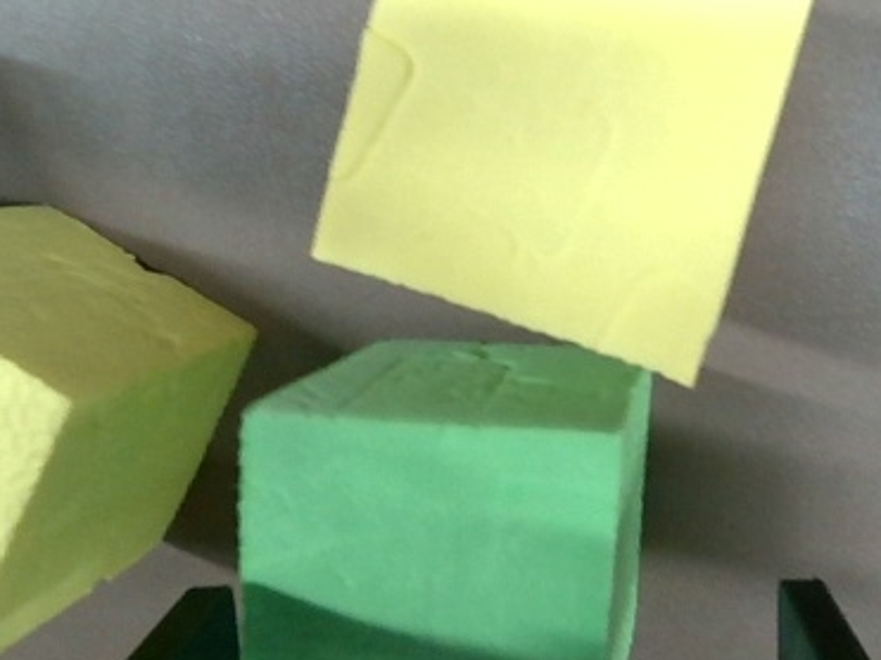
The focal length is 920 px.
The side of the gripper that the yellow block at pixel column 578, row 53 is on is the right.
Right now, the green block at pixel column 447, row 492 is 38 mm from the gripper tips.
